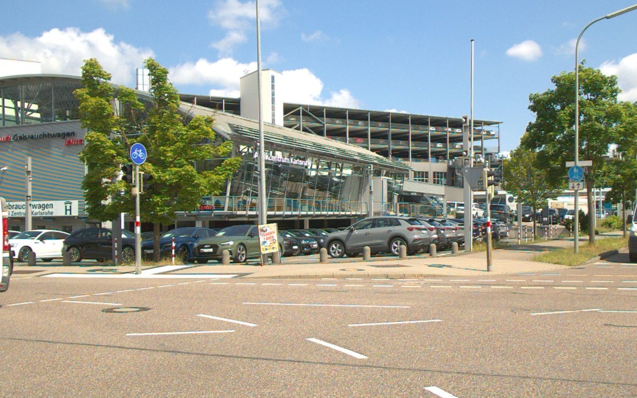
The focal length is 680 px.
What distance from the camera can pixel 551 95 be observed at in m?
30.1

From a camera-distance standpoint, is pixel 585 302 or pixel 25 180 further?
pixel 25 180

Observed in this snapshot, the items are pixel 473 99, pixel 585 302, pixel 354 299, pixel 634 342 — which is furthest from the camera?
pixel 473 99

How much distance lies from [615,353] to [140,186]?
17.7 metres

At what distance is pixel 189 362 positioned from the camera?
24.7ft

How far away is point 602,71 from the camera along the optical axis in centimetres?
2983

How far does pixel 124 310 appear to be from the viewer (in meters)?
12.3

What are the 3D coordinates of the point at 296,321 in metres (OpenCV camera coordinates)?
(-0.34, 1.82, 10.55)

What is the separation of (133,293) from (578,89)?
21.9 metres

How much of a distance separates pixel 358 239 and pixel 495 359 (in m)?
21.0

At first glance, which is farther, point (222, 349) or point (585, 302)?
point (585, 302)

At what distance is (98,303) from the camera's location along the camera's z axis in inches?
532

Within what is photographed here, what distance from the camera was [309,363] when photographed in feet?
24.4

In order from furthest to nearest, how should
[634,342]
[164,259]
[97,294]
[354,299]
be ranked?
[164,259] > [97,294] > [354,299] > [634,342]

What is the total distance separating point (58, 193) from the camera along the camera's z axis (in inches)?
1958

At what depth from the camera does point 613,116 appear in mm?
27871

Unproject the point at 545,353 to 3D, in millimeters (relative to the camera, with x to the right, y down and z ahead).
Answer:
(2607, 1684, 7664)

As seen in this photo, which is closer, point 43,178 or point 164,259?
point 164,259

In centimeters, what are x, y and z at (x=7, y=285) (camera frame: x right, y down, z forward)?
(-528, 141, 1182)

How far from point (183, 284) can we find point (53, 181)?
118ft

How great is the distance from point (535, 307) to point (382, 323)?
10.6 ft

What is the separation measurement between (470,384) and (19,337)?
256 inches

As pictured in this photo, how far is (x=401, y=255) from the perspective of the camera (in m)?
24.8
